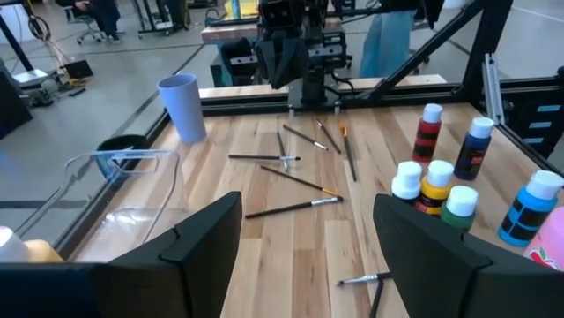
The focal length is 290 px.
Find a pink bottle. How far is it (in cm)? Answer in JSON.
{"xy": [545, 248], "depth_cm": 22.6}
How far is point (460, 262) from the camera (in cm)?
6.1
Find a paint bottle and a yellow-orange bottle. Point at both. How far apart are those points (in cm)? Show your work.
Paint bottle: at (478, 135), depth ≈ 41.3 cm
Yellow-orange bottle: at (435, 182), depth ≈ 34.0 cm
Gap across the image ≈ 12.1 cm
Depth gap = 41.3 − 34.0 = 7.3 cm
Straight-line distance = √(gap across the image² + depth gap²) = √(12.1² + 7.3²) = 14.1 cm
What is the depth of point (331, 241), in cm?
38.5
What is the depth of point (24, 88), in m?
3.202
